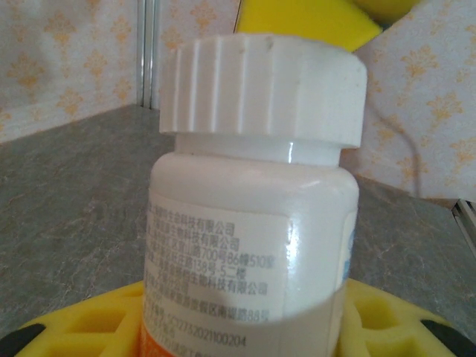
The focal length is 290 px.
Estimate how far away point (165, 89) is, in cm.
6.1
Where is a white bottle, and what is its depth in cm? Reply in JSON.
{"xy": [251, 215], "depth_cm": 4.9}
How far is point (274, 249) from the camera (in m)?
0.050
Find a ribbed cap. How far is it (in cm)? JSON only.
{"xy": [288, 87], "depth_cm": 5.0}
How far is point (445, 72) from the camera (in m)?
0.500
